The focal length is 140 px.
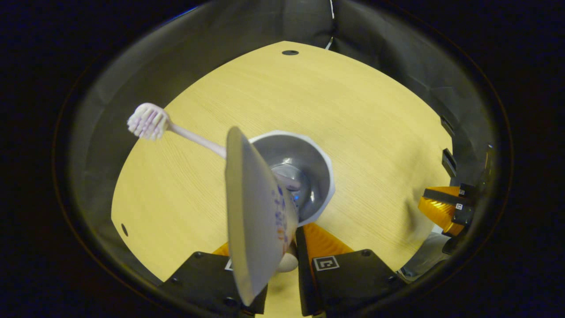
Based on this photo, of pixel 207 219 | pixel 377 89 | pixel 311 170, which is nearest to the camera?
pixel 311 170

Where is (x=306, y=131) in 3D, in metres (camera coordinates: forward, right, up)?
(0.243, 0.043, 0.059)

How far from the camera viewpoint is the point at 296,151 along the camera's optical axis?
12.9 centimetres

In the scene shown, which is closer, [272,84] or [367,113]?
[367,113]

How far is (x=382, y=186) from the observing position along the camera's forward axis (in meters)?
0.202

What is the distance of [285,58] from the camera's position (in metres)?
0.329

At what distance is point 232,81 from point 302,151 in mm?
332

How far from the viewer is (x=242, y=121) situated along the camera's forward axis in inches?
10.26

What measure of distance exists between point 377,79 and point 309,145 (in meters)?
0.413

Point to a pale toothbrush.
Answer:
[148,121]

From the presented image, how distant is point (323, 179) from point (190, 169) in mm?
251

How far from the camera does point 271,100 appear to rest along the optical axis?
0.271 m

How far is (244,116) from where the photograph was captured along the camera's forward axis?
264 mm

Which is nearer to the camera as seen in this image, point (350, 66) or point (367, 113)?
point (367, 113)

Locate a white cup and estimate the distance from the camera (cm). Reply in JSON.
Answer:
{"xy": [311, 152], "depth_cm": 11.6}

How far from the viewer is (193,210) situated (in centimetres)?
20.9

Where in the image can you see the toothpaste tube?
(254, 212)

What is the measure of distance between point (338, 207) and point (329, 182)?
0.426 feet

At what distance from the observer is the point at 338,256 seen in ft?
0.200

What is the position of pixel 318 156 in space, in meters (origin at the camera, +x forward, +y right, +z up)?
(0.110, 0.029, 0.004)
